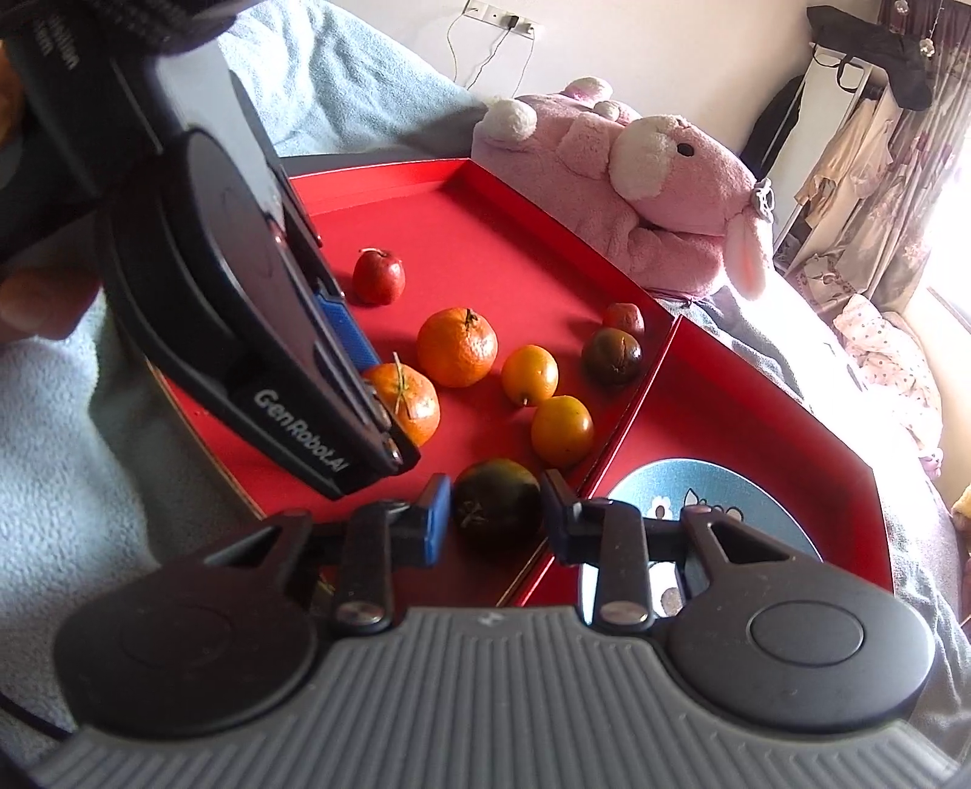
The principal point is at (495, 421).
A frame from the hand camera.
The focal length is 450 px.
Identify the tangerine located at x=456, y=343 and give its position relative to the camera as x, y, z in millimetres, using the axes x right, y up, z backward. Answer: (-18, 15, -214)
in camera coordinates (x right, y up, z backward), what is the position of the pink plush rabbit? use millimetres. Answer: (170, 196, -435)
